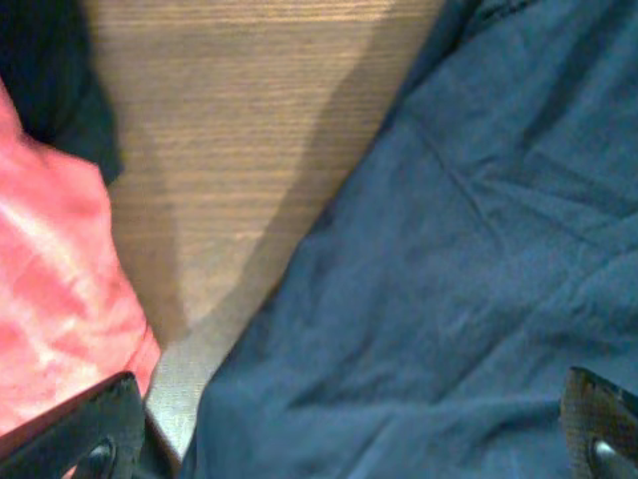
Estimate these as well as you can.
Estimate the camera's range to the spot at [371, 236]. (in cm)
22.0 cm

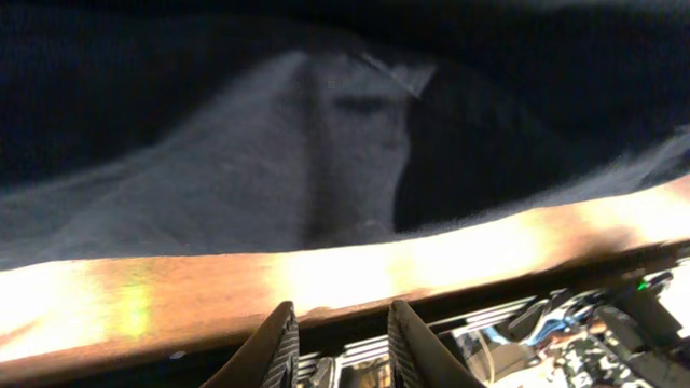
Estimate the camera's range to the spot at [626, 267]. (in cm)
40.1 cm

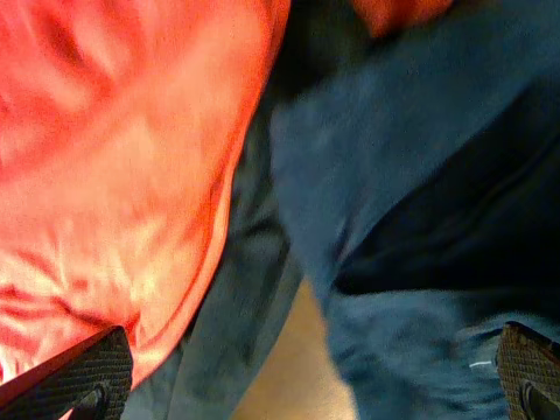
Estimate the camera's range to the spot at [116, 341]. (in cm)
9.2 cm

